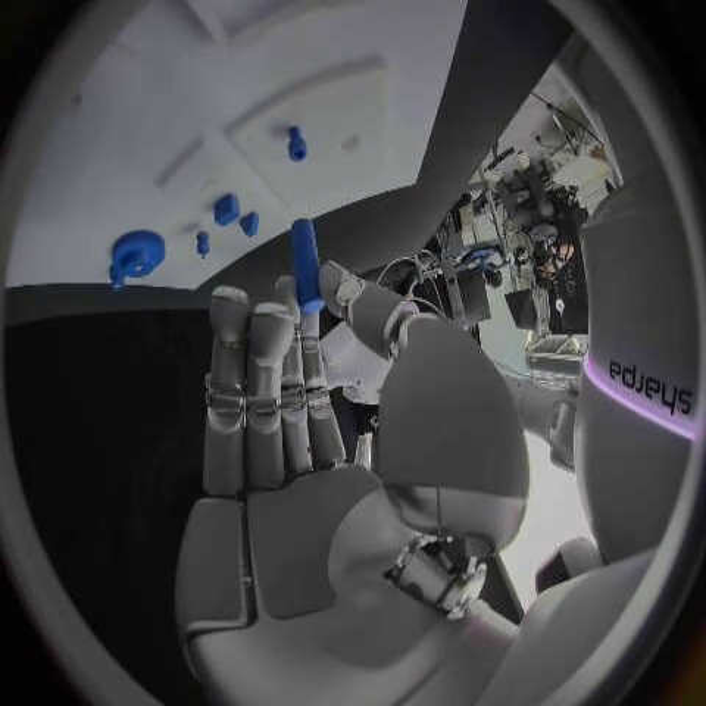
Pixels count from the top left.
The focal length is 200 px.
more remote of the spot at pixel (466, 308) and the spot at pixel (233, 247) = spot at pixel (466, 308)
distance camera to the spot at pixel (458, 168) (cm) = 19.5
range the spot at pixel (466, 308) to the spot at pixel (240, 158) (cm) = 131.9
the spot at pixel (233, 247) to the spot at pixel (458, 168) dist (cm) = 31.6
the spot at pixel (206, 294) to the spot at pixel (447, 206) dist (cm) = 48.7
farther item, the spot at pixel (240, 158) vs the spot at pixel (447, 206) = spot at pixel (447, 206)
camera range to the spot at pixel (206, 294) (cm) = 33.4
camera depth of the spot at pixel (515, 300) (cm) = 207.0
